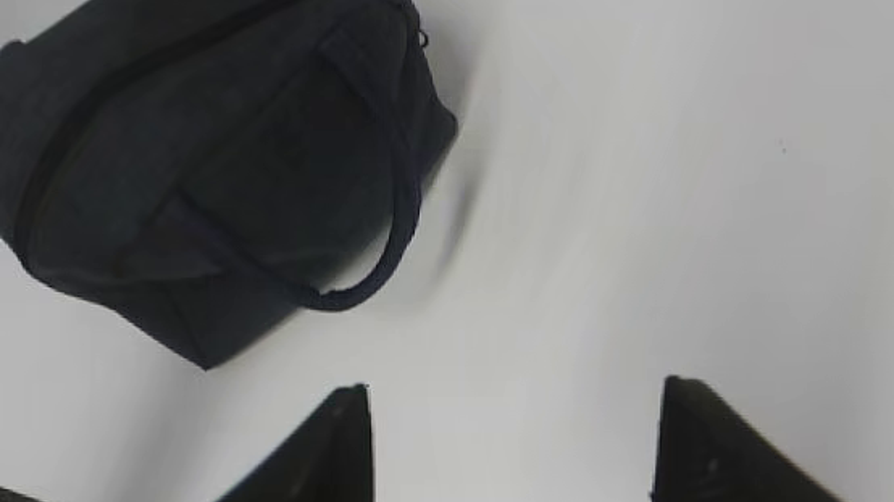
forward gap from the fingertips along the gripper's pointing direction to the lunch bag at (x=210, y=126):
26 centimeters
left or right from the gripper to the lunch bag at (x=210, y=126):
left
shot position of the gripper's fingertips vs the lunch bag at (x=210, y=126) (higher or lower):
lower
